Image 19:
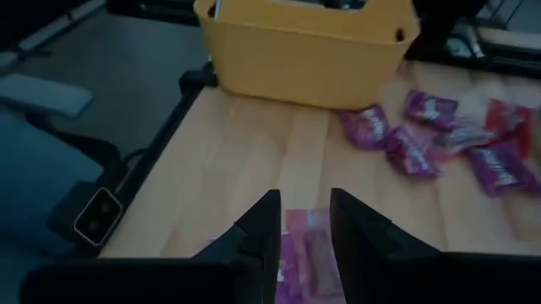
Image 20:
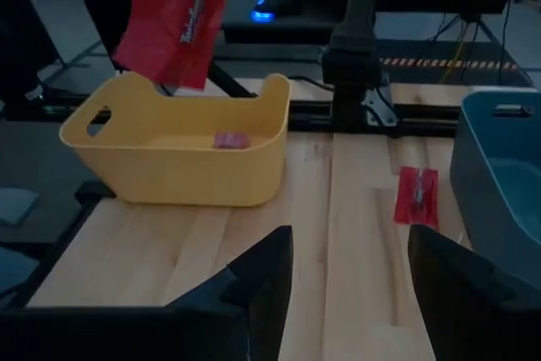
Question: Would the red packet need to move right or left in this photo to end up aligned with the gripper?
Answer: left

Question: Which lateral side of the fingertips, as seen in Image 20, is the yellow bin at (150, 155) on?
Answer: left

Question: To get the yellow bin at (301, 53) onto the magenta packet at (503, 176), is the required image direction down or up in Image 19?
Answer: down

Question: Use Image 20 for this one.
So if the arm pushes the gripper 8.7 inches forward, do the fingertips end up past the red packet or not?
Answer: no

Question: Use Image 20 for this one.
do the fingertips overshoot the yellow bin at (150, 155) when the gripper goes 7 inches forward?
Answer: no

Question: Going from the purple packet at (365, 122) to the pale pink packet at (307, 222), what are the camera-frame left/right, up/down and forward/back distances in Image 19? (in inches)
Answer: left 3.5 inches; down 4.4 inches; back 3.2 inches

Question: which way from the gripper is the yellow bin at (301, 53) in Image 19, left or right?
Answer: right

